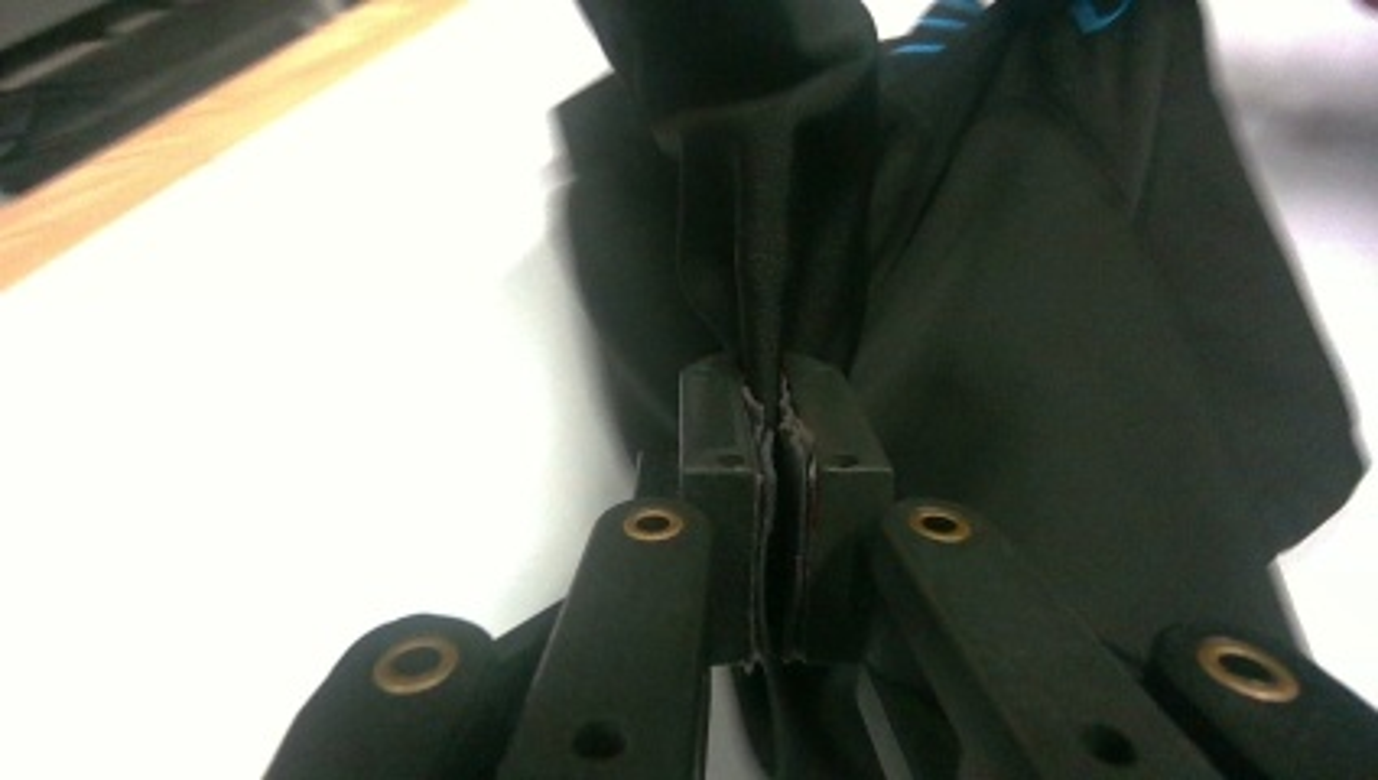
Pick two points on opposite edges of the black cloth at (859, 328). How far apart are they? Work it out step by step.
Physical span ~ 22.3 cm
Opposite edges: (596, 328), (1311, 328)
Span in pixels = 1311 - 596 = 715 px
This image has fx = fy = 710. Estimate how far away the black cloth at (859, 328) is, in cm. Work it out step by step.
Distance from the camera = focal length * physical span / span in pixels = 710 * 22.3 / 715 = 22.1 cm
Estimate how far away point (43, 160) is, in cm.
137.8
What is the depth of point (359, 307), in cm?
24.8
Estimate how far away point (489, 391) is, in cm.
22.1
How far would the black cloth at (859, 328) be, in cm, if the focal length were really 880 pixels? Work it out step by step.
Distance from the camera = focal length * physical span / span in pixels = 880 * 22.3 / 715 = 27.4 cm
